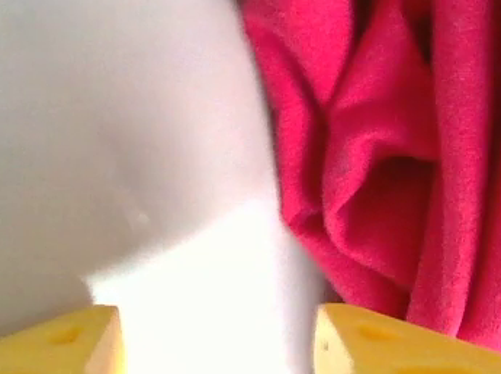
Input: how far ahead of the gripper tips is the pink cloth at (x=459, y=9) along its axis
I need it in cm. Just the number.
Output: 2.0
Input: Move the end effector until it points at the pink cloth — how far in each direction, sideways and vertical in cm? Just the number. Positive means right and down.
Output: +3.8, -4.9
